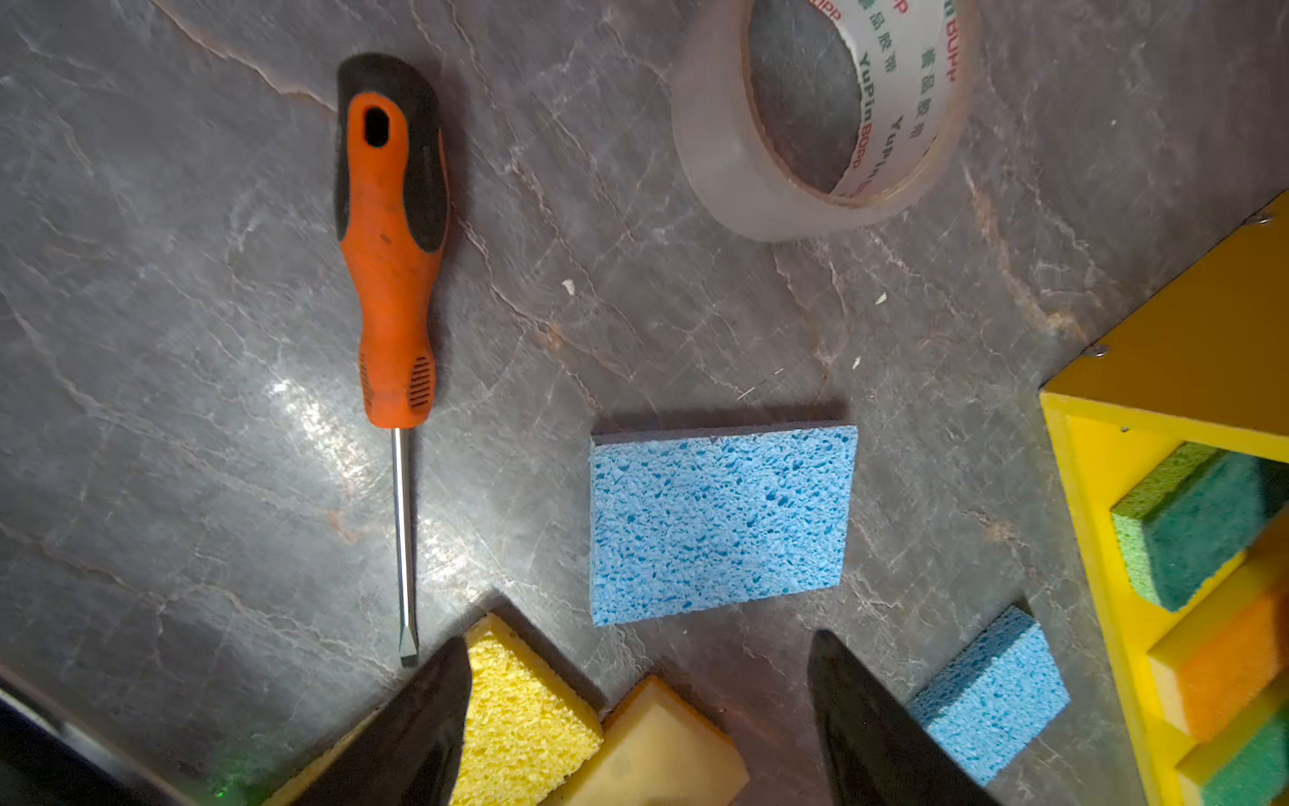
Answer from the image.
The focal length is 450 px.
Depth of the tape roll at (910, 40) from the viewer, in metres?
Around 0.159 metres.
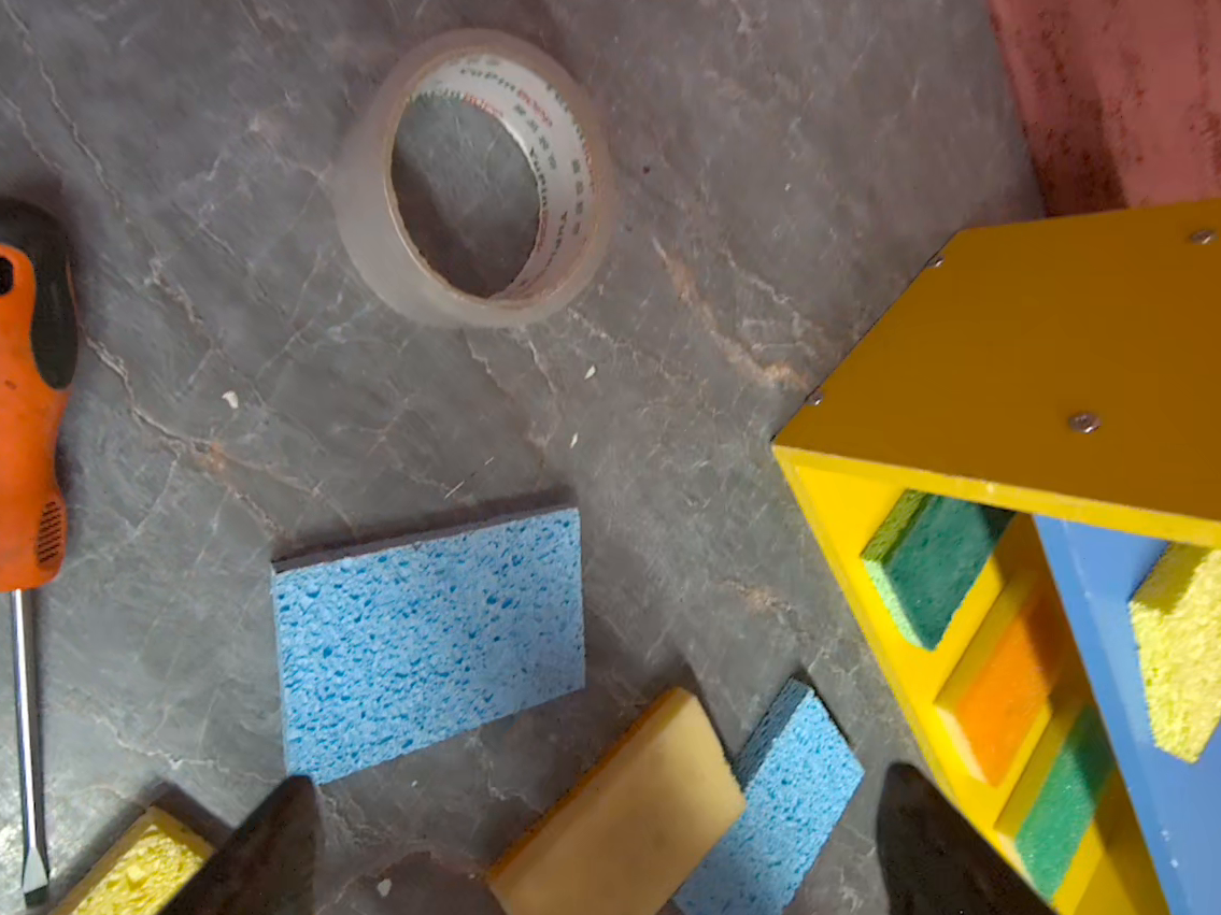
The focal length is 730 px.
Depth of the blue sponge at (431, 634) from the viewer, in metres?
Around 0.278 metres.
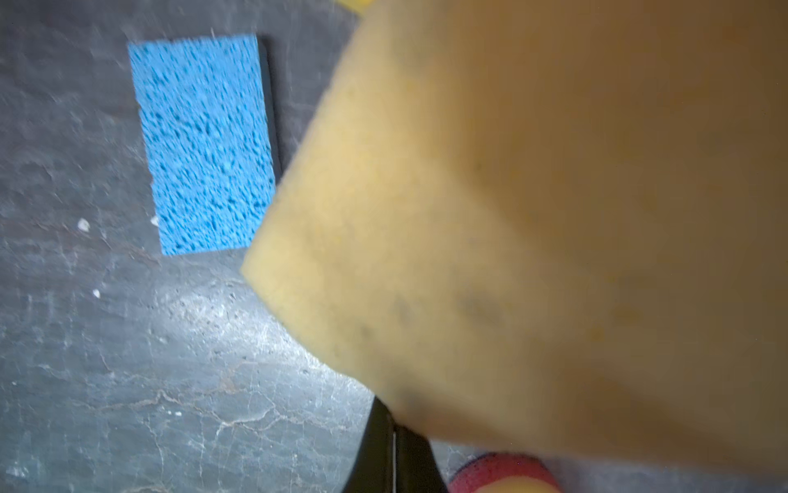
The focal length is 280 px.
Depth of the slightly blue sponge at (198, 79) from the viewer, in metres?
Around 0.174 metres.
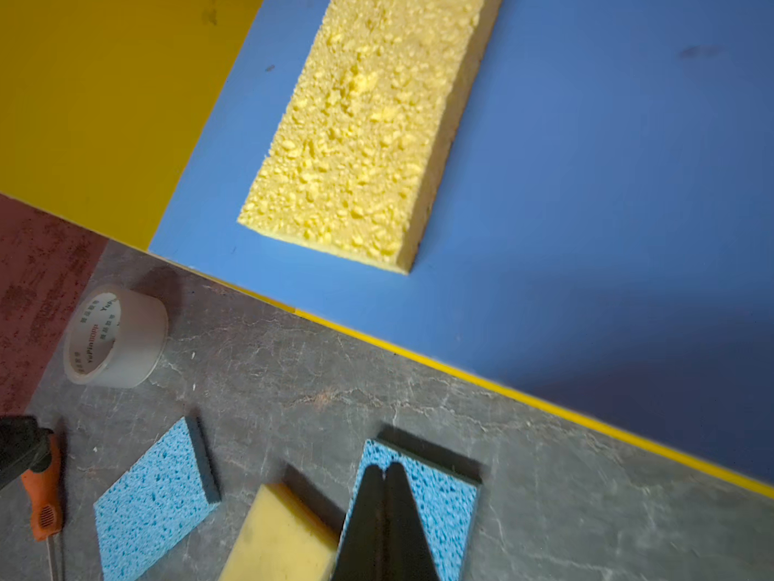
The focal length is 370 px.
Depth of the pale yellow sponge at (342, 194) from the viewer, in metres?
Around 0.133 metres.
